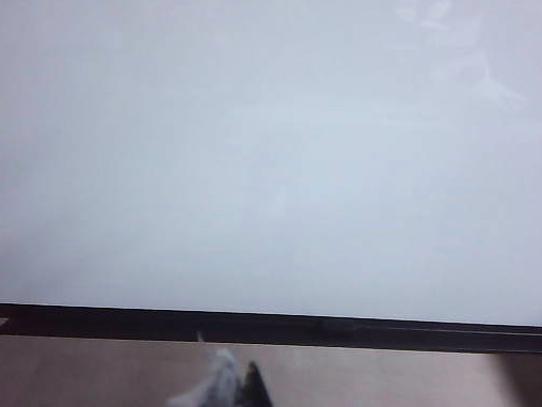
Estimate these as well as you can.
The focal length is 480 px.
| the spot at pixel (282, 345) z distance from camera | 45 centimeters |
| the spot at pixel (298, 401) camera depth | 40 centimeters |
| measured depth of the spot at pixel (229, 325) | 46 centimeters |
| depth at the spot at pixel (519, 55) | 37 centimeters |
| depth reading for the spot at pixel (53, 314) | 46 centimeters |
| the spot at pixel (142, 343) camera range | 44 centimeters |
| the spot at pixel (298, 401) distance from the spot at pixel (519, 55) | 32 centimeters |
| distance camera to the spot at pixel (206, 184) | 41 centimeters |
